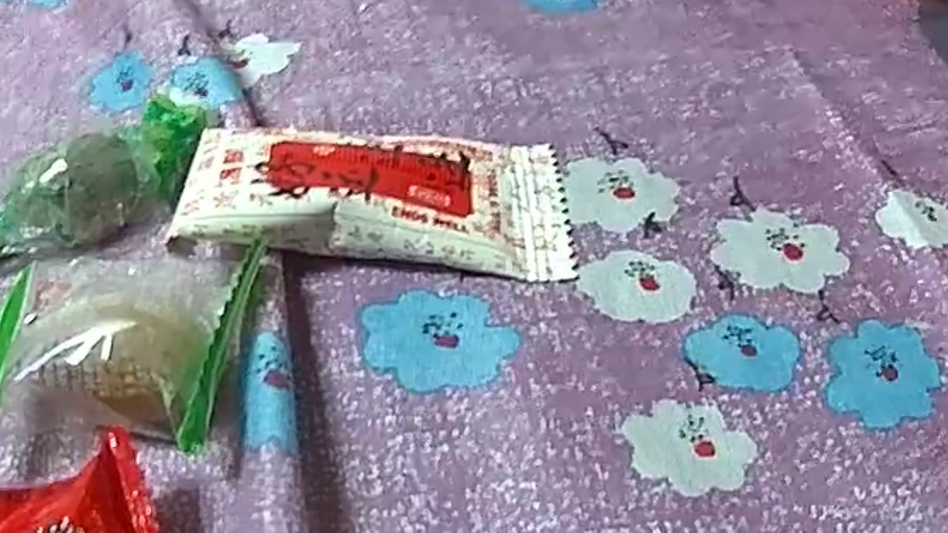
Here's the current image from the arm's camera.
In image terms, the vertical direction the purple cloth near (x=773, y=16) must move to reach the green twist is down.
Vertical direction in the photo, the white pack to the purple cloth near (x=773, y=16): up.
direction to move the green twist to reach the purple cloth near (x=773, y=16), left or right: right
For the white pack to get to the purple cloth near (x=773, y=16), it must be dragged across the image to the right.
